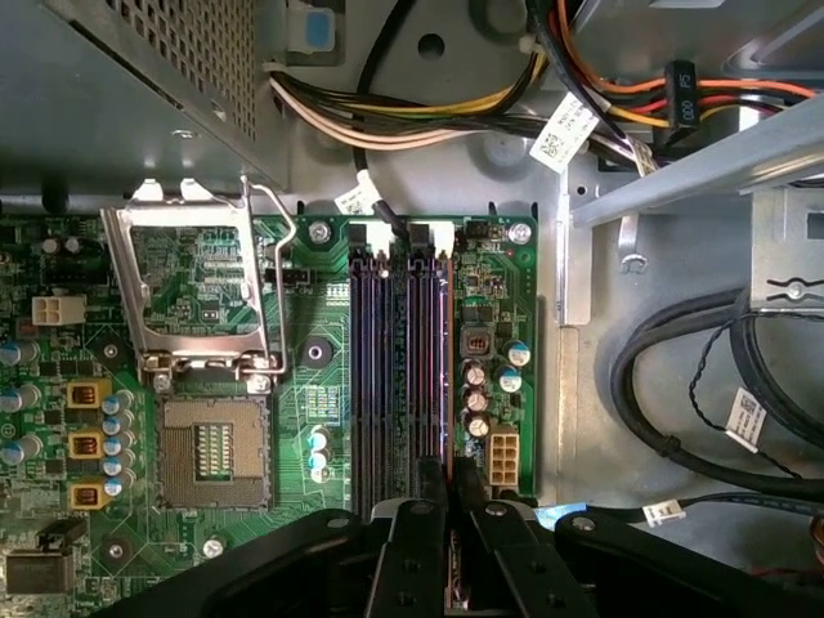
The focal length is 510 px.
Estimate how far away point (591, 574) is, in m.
0.098
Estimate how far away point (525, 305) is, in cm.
18.5
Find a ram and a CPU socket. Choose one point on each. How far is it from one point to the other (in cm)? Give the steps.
Ram: at (440, 374), depth ~ 17.2 cm
CPU socket: at (213, 451), depth ~ 18.5 cm
Offset in the image plane ~ 8.8 cm
Depth offset = 18.5 - 17.2 = 1.3 cm
Straight-line distance = sqrt(offset in the image plane**2 + depth offset**2) = sqrt(8.8**2 + 1.3**2) = 8.9 cm
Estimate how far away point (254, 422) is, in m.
0.184
